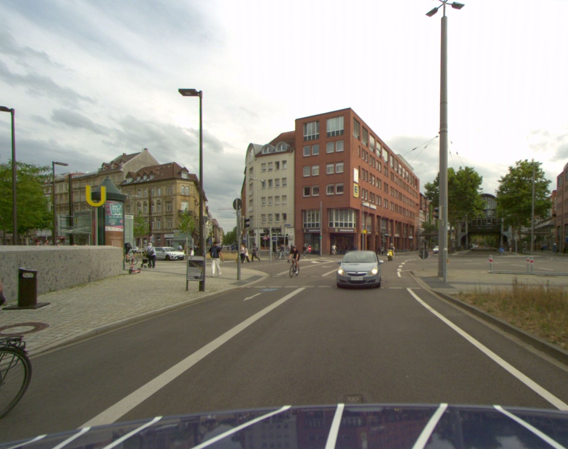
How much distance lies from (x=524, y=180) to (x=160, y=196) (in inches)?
2885

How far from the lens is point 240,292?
12254mm

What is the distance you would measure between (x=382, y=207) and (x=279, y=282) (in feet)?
155

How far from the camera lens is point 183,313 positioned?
28.8 feet

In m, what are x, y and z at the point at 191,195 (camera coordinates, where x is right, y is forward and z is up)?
(-18.35, 69.78, 5.78)

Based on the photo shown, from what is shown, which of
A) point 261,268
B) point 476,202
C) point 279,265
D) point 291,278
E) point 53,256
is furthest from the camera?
point 476,202

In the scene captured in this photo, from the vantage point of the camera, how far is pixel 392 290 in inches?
378

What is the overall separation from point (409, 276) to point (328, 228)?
33.7 meters

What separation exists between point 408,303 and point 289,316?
10.2ft

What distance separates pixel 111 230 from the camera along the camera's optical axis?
19237 millimetres

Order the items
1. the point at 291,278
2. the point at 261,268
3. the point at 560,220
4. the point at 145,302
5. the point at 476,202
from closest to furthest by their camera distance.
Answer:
the point at 145,302
the point at 291,278
the point at 261,268
the point at 476,202
the point at 560,220

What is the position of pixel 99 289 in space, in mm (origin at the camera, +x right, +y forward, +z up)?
(-6317, 12112, -2357)

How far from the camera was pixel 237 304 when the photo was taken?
984 centimetres

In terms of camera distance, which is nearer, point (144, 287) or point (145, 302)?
point (145, 302)

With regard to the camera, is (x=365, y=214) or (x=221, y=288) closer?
(x=221, y=288)

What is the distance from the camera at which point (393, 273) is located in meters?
15.7

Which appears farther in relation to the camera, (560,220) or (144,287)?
(560,220)

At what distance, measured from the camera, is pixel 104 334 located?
6.78 meters

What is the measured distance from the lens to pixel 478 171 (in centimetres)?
4672

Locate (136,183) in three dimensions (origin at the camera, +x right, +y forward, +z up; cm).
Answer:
(-3134, 7644, 867)

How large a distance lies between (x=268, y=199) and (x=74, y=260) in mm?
42941

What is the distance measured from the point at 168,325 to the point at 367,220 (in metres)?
47.8

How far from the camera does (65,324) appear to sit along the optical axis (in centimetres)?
725
